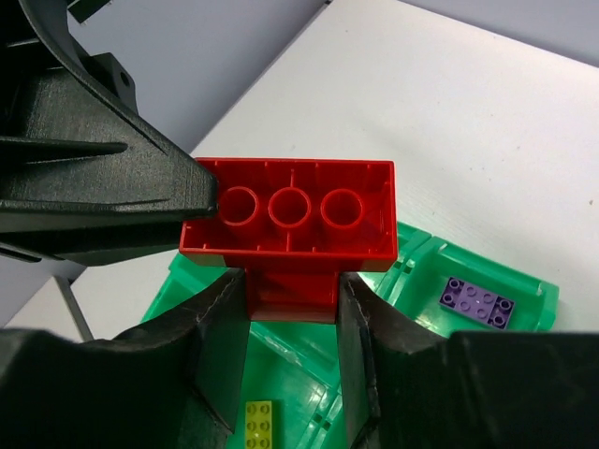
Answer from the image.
To give the red lego at pixel 298,222 more sideways clearance from the purple lego at pixel 473,301, which way should the red lego at pixel 298,222 be slid in the image, right or left?
Answer: Left.
Would moving the gripper rightward in the image take it from the red lego at pixel 298,222 toward the purple lego at pixel 473,301?
Answer: Yes.
Which of the purple lego at pixel 473,301 or the red lego at pixel 298,222 could a straight wire from the camera reach using the shorter length?
Answer: The red lego.
Which is nearer to bumping into the top border of the picture: the red lego at pixel 298,222 or the purple lego at pixel 473,301?
Answer: The red lego.
